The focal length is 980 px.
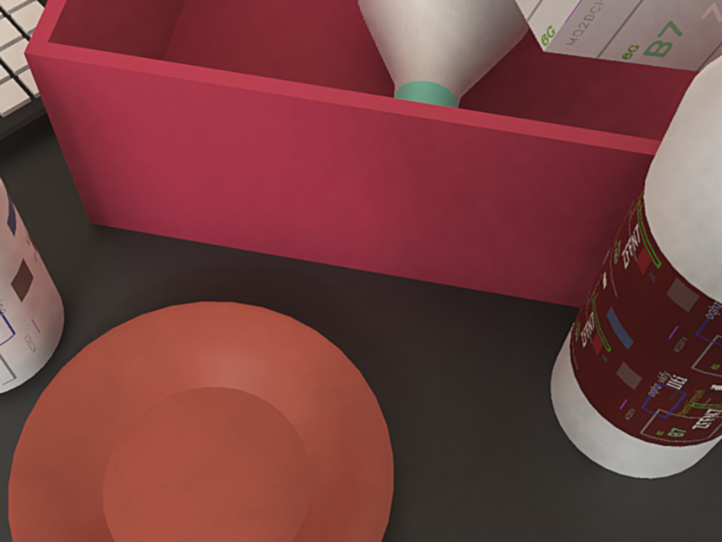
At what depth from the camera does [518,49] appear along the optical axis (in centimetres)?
53.4

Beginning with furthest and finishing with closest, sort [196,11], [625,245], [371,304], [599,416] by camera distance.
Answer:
[196,11] > [371,304] > [599,416] > [625,245]

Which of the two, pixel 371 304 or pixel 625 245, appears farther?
pixel 371 304

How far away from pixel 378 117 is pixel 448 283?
0.395 ft

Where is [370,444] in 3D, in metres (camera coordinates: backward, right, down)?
(-0.407, 0.004, 0.072)

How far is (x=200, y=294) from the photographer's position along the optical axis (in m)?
0.46

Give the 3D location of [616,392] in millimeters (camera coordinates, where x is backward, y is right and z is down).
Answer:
(-370, 96, 46)

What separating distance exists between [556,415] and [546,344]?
35 mm

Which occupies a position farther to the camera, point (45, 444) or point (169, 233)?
point (169, 233)

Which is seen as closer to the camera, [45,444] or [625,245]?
[625,245]

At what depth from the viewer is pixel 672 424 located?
36.7 cm

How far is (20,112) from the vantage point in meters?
0.49

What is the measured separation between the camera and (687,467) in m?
0.42

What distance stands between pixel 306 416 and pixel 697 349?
6.80 inches

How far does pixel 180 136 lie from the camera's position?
1.313ft

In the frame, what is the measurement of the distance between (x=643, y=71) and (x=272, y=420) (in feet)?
0.91

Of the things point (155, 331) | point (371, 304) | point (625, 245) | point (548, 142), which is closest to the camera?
point (625, 245)

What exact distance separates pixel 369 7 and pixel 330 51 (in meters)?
0.06

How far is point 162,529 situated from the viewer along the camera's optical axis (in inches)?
15.76

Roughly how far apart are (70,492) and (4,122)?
19.4 cm

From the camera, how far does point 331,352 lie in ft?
1.39

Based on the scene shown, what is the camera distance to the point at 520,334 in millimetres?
453

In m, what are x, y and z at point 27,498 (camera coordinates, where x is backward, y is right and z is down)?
(-0.391, -0.132, 0.090)
